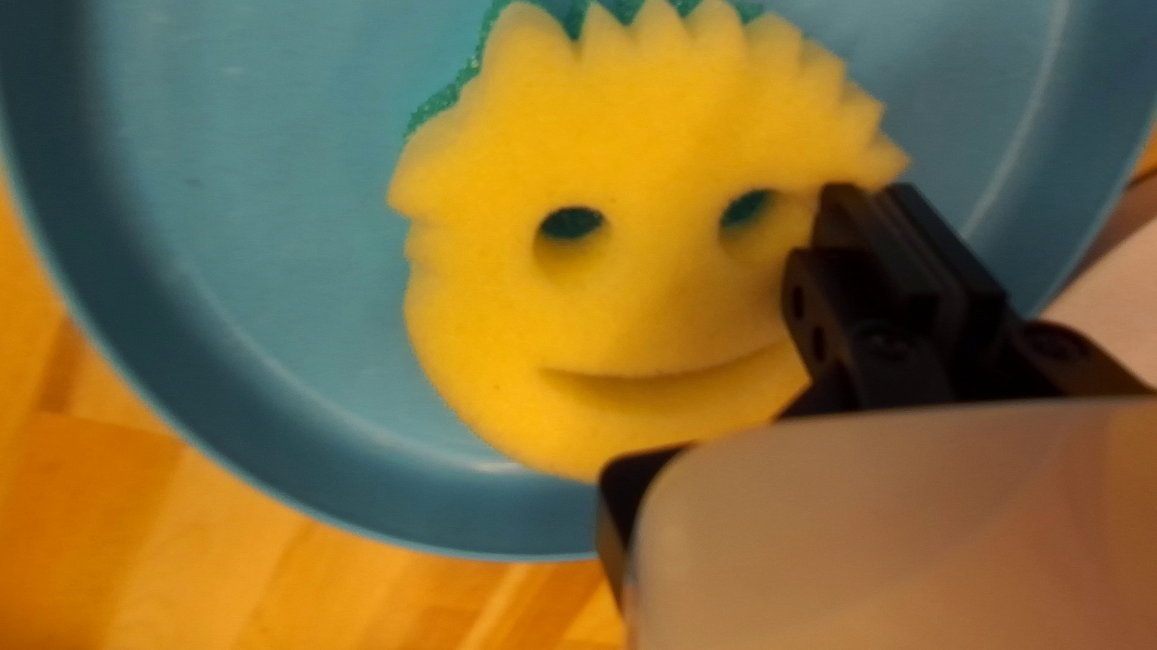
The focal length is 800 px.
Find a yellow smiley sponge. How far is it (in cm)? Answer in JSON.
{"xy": [639, 307], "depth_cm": 15.7}
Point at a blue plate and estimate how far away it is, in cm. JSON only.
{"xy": [233, 203], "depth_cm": 17.0}
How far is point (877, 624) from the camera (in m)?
0.061
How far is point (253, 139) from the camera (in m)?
0.165
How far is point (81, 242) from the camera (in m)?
0.150
